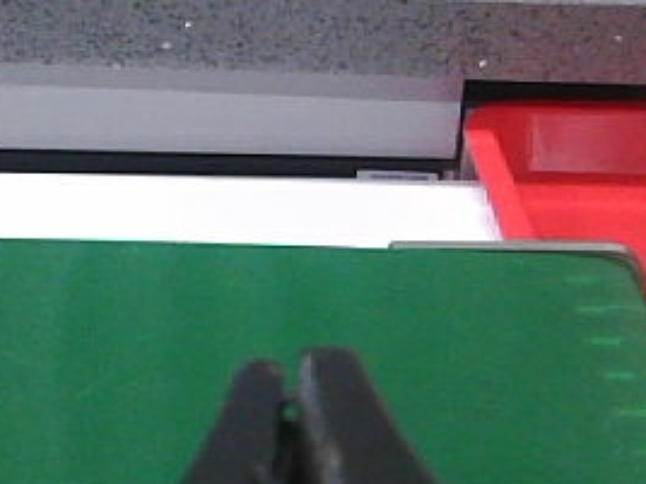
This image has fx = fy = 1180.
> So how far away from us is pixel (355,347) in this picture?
That's 32.0 centimetres.
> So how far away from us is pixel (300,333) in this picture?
That's 32.3 centimetres.
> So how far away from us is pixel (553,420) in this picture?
That's 30.0 centimetres.
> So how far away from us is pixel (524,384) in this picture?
That's 31.1 centimetres.
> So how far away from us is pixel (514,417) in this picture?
That's 30.0 centimetres.
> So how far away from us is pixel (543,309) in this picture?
That's 34.0 centimetres.
